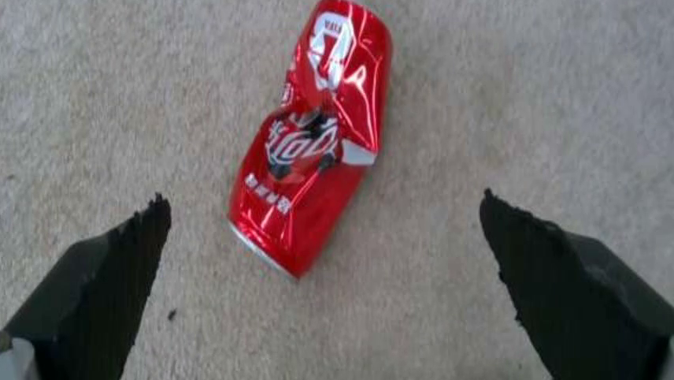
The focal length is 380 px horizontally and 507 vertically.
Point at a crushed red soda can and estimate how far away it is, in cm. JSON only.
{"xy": [313, 148], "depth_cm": 21.1}
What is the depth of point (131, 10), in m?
0.305
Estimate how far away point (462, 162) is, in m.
0.240
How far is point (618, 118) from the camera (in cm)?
23.1
